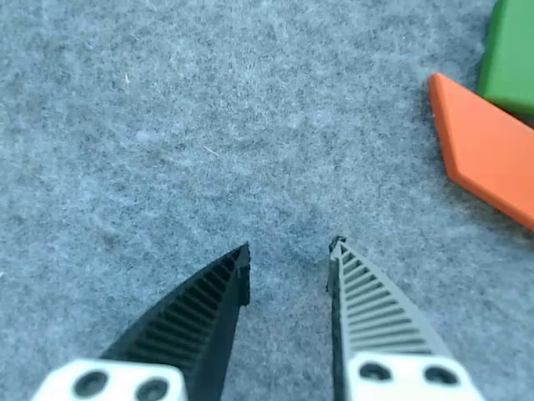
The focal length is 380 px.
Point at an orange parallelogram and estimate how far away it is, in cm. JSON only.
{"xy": [486, 144], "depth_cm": 11.7}
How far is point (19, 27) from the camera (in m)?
0.140
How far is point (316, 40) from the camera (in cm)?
13.2
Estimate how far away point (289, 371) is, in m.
0.129
